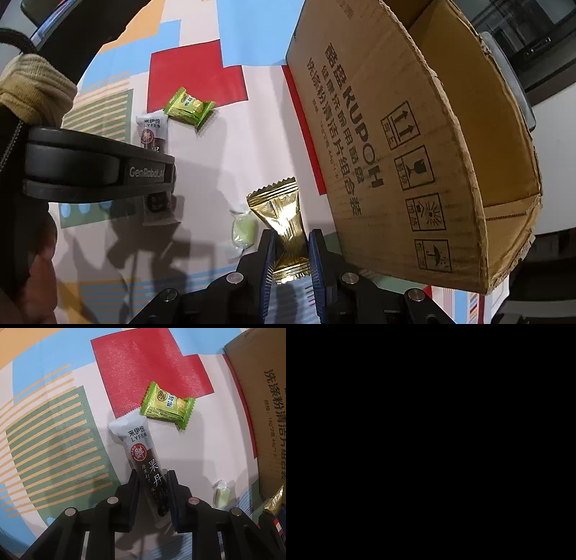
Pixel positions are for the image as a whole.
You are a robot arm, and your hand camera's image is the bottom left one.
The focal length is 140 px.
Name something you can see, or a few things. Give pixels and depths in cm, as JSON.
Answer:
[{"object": "tablecloth", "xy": [38, 396], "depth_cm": 10.8}, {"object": "green-wrapped snack", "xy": [167, 405], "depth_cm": 11.6}, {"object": "long black-and-white snack bar", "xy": [142, 453], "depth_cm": 11.2}]

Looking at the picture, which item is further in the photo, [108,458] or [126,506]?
[108,458]

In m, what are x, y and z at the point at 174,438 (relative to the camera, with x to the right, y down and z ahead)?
(0.030, -0.005, 0.131)

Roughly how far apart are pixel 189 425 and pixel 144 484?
0.070 m

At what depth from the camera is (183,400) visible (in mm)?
117

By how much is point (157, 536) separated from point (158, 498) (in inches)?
2.57

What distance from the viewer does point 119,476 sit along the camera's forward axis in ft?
0.414

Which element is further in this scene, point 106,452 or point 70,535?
point 106,452

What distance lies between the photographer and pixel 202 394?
132mm

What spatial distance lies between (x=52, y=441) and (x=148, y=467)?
91mm

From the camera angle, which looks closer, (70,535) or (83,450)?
(70,535)

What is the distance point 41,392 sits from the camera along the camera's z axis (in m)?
0.108

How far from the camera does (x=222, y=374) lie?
13.6 cm

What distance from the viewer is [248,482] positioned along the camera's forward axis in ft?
0.510

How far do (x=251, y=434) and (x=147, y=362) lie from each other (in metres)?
0.158

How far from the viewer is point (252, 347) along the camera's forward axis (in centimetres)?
9.0

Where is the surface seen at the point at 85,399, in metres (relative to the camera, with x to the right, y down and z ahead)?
(-0.052, -0.039, 0.116)

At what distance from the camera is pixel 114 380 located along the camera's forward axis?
0.389 feet
